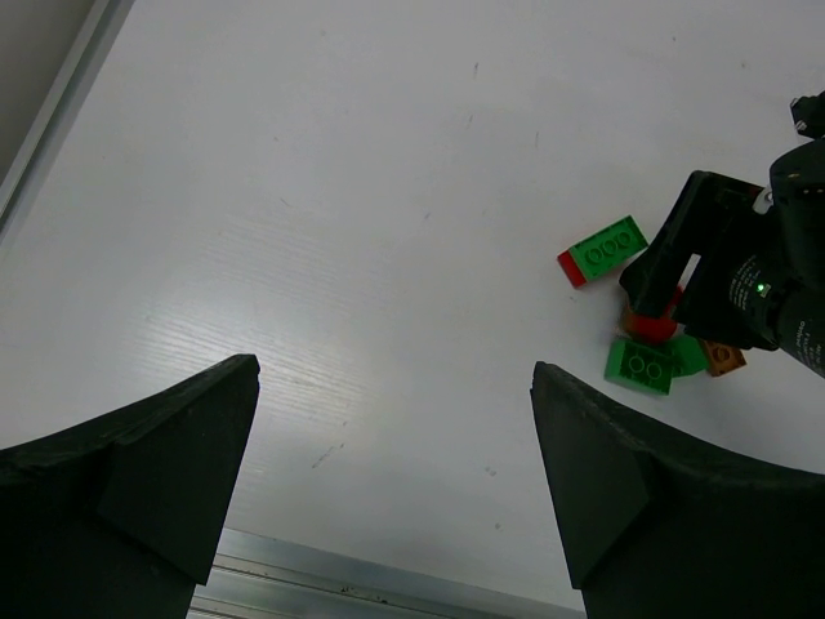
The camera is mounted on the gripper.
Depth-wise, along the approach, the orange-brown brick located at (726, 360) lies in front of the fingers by seventeen centimetres.
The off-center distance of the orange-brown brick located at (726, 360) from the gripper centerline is twenty-eight centimetres to the right.
